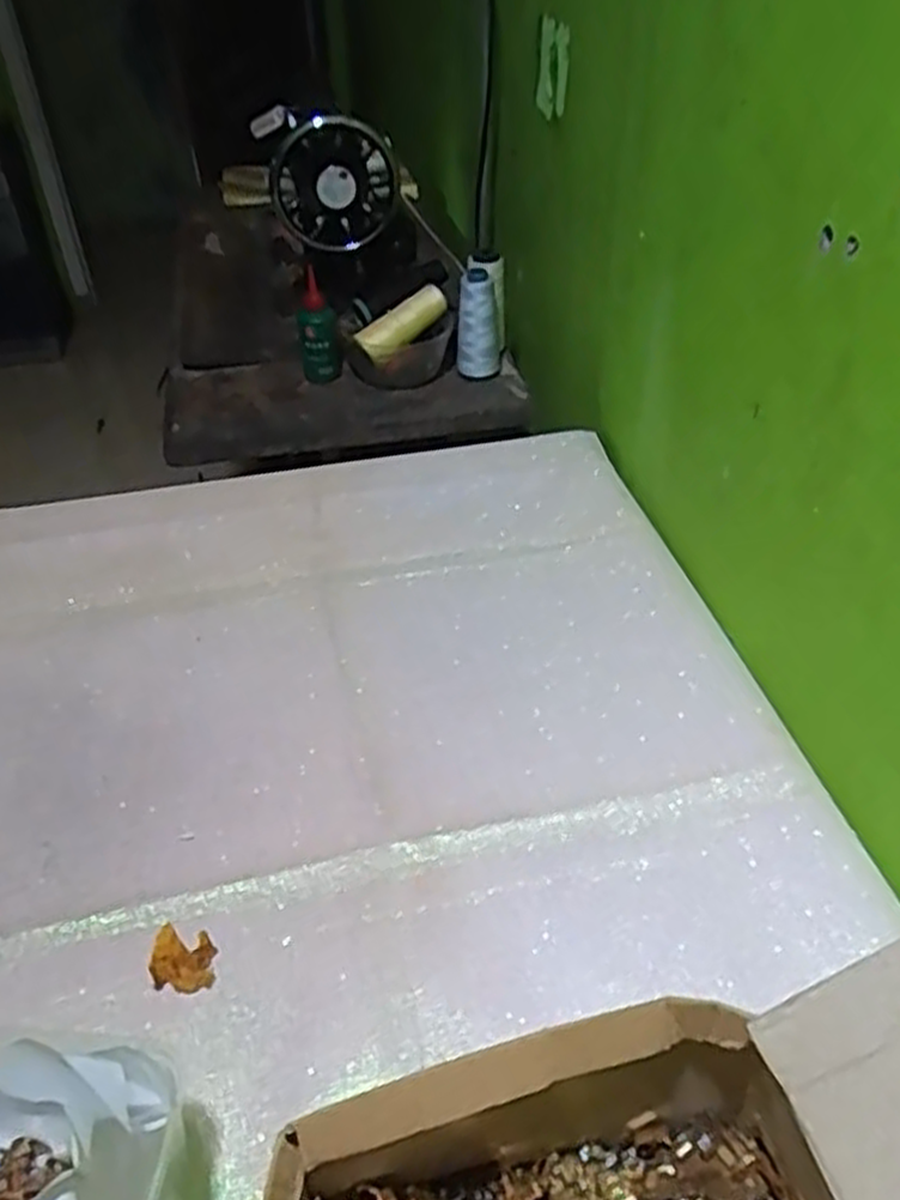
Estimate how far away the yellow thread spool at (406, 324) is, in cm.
97.5
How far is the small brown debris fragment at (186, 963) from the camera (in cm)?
48.8
